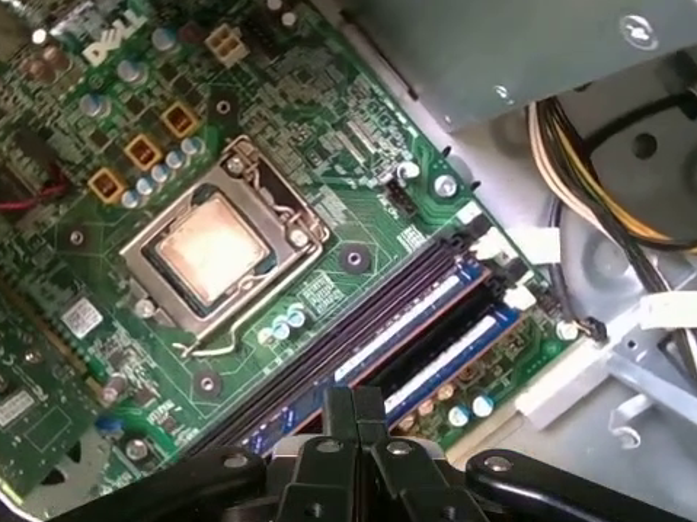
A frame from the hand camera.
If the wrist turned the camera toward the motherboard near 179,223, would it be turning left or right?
left
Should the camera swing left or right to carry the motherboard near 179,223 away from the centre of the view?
right
